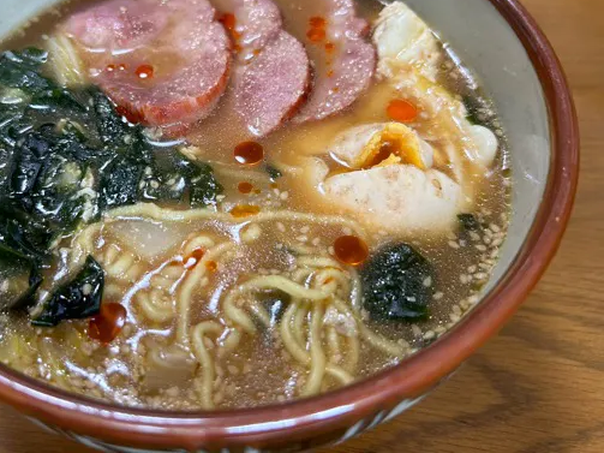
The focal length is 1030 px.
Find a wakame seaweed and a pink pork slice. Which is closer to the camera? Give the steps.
Wakame seaweed: at (37, 176), depth ≈ 27.2 cm
Pink pork slice: at (155, 53), depth ≈ 30.7 cm
Compare the depths: 27.2 < 30.7
Answer: wakame seaweed
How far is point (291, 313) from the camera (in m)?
0.248
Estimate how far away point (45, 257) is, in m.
0.258
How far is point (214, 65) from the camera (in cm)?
29.7
